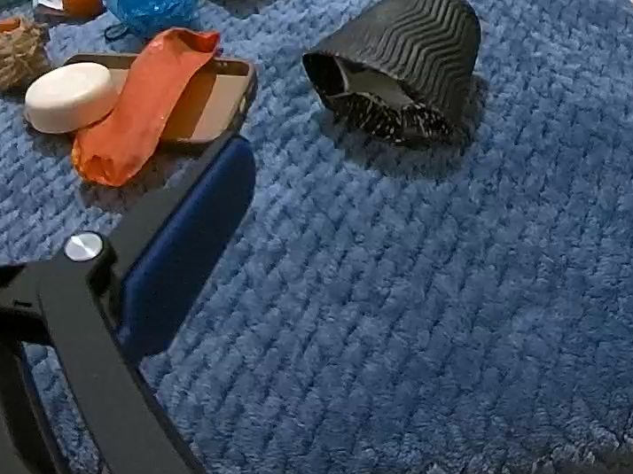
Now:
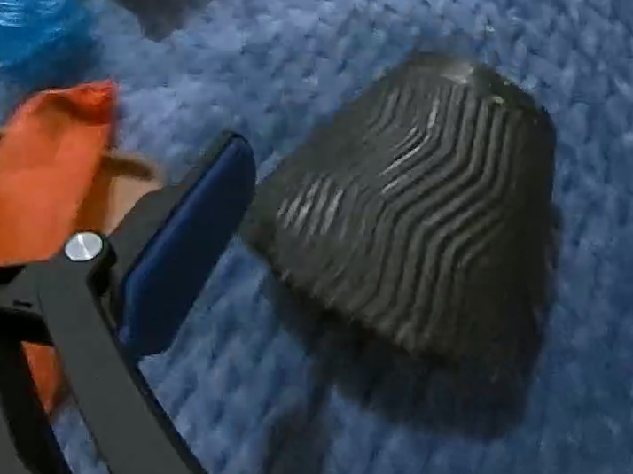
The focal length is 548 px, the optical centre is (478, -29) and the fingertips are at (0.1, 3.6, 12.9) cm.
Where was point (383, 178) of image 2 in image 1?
[392, 21]
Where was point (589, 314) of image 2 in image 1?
[502, 127]
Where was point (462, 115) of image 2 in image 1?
[434, 1]
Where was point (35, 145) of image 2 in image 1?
[167, 54]
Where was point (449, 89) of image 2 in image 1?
out of view
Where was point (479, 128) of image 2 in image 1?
[439, 6]
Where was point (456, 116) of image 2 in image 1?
[431, 1]
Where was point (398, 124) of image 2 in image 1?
[401, 4]
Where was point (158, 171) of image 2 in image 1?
[251, 66]
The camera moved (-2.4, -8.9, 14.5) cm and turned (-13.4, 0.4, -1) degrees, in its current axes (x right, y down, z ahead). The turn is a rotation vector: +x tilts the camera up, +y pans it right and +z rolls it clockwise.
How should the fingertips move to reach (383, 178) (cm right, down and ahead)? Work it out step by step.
Same point in image 1: (392, 21)
Lens distortion: significant, but it mostly cancels in the depth
Without the rotation = (392, 21) rotated by (13.4, -0.4, 1) degrees = (388, -109)
Shift in y = -109 - 178 = -287 px
Pixels from centre = -109 - (-29) = -80 px
Depth = (focal length * move down - pixels from centre * move ahead) / shift = (548 * (-8.9) - (-80) * 14.5) / (-287) = (-4877.2 - (-1160)) / (-287) = -3717.2 / (-287) = 13.0 cm
Right of the camera ~ -2.4 cm
Down from the camera ~ 5.2 cm
From the fingertips = (right, down, depth) - fingertips = (-2.4, 5.2, 13.0) - (0.1, 3.6, 12.9) = (-2.5, 1.6, 0.1) cm
Is that point where the fingertips would close? maybe
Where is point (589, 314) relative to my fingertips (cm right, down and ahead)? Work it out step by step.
Same point in image 1: (502, 127)
Lens distortion: too large to triangulate
Depth by eye ~ 14.0 cm
Right of the camera ~ 3.4 cm
Down from the camera ~ 10.4 cm
From the fingertips = (right, down, depth) - fingertips = (3.4, 10.4, 14.0) - (0.1, 3.6, 12.9) = (3.3, 6.8, 1.1) cm
Is that point where the fingertips would close? no
